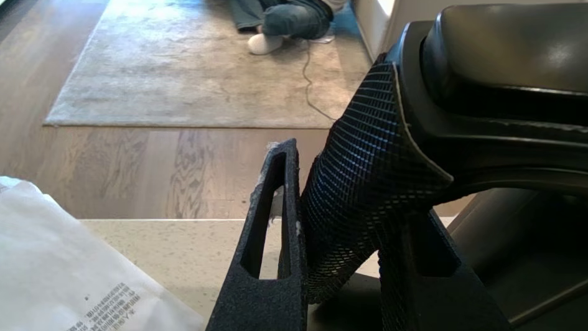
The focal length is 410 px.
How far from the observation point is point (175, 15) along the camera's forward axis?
2634mm

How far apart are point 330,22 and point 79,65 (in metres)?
1.460

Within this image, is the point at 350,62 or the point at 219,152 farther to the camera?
the point at 350,62

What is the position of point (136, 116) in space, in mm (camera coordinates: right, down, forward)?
(-759, -239, 1938)

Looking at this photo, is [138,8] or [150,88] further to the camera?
[138,8]

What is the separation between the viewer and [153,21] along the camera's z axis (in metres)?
2.562

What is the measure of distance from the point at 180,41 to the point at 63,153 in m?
1.035

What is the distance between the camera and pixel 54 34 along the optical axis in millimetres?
2356

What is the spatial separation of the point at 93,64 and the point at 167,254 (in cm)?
210.0

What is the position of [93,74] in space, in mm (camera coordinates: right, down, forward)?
(-1063, -484, 2134)

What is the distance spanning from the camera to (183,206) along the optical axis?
1.601 meters

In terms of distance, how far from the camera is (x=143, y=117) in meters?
1.936

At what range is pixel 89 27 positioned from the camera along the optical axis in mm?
2446

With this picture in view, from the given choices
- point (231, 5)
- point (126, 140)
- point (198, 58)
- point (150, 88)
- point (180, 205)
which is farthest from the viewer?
point (231, 5)

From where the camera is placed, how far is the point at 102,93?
2.030 m

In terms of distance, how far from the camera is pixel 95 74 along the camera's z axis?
6.980ft

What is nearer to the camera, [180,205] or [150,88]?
[180,205]

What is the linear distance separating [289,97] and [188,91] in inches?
20.75

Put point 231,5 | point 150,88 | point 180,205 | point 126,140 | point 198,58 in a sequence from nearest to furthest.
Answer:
point 180,205, point 126,140, point 150,88, point 198,58, point 231,5

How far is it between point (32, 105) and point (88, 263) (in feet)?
6.115

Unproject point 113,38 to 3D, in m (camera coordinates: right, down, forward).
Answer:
(-1.069, -0.751, 2.387)

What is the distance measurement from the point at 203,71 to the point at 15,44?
106.5cm

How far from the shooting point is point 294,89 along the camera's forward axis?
2.162 meters
